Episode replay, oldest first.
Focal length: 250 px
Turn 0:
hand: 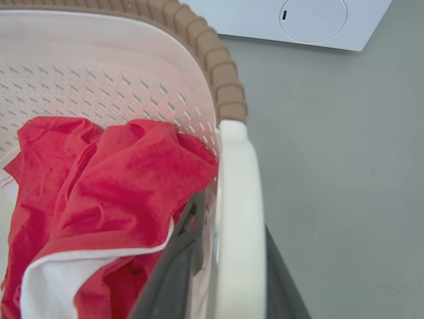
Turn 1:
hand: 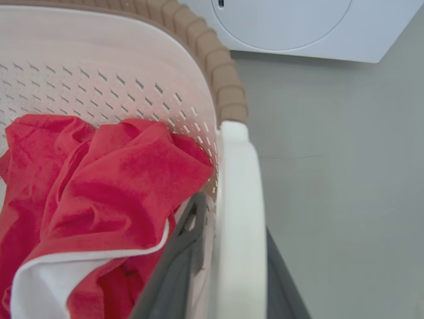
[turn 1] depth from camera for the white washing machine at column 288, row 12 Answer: 21.0 centimeters
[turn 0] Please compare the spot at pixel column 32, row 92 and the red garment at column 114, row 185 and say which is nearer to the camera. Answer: the red garment at column 114, row 185
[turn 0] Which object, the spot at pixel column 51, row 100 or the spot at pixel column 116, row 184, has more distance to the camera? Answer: the spot at pixel column 51, row 100
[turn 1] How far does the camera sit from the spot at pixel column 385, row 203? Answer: 18.8 centimeters
